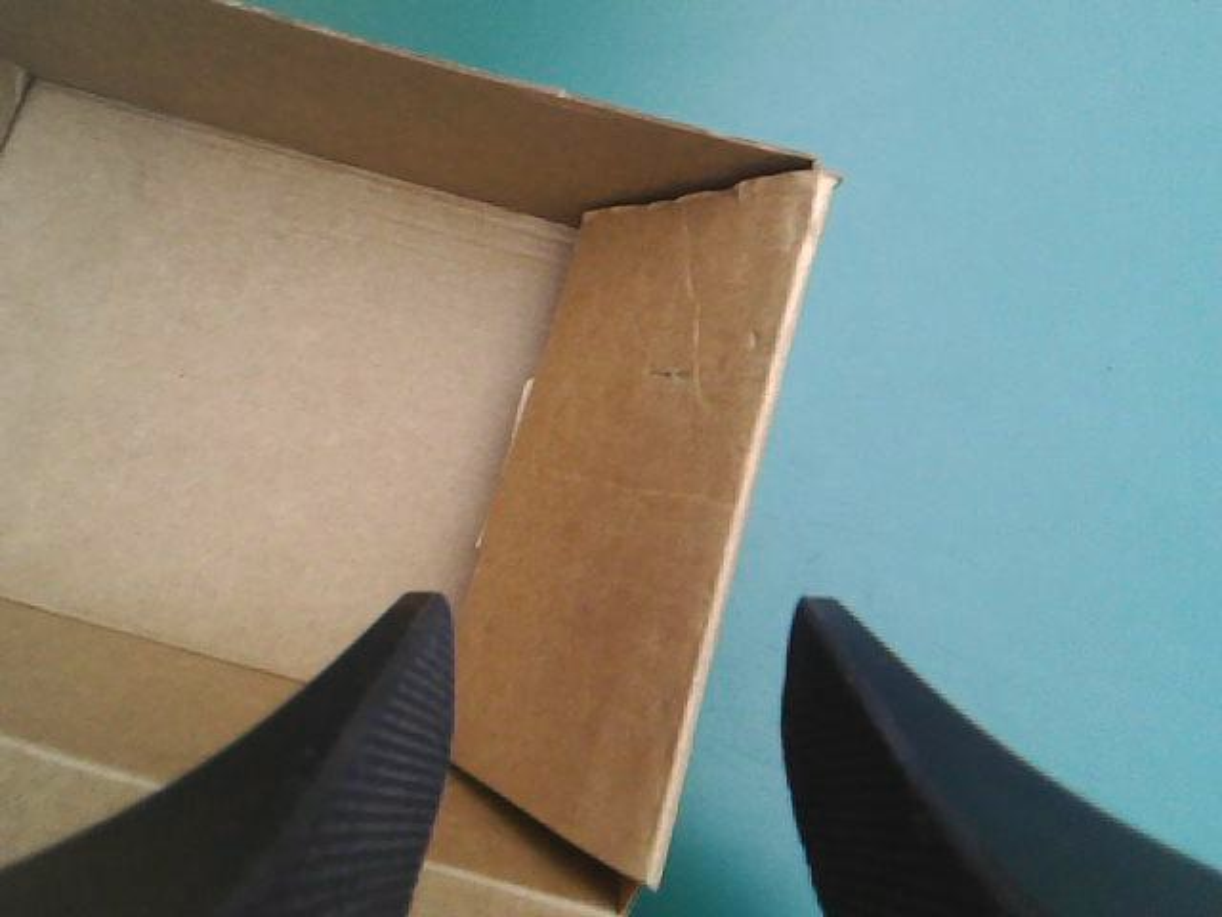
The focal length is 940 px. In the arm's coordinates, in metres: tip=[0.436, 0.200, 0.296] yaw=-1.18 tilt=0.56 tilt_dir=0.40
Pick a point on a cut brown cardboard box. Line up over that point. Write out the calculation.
Cut brown cardboard box: pixel (298, 249)
Where the gripper would land: (610, 627)
Gap right in the picture ~ -0.111 m
Gap up in the picture ~ 0.127 m
Picture right, in the arm's axes = (cos(yaw), sin(yaw)) = (cos(-1.18), sin(-1.18)) = (0.381, -0.925)
Picture up, in the arm's axes = (-sin(yaw), cos(yaw)) = (0.925, 0.381)
Move = gap right * picture right + gap up * picture up = -0.111 * (0.381, -0.925) + 0.127 * (0.925, 0.381) = (0.075, 0.151) m
Goal = tip + move = (0.436, 0.200) + (0.075, 0.151) = (0.511, 0.351) m
Distance to move = sqrt(0.075**2 + 0.151**2) = 0.169 m
Lined up already (within 0.02 m)? 0.169 >= 0.02, so no
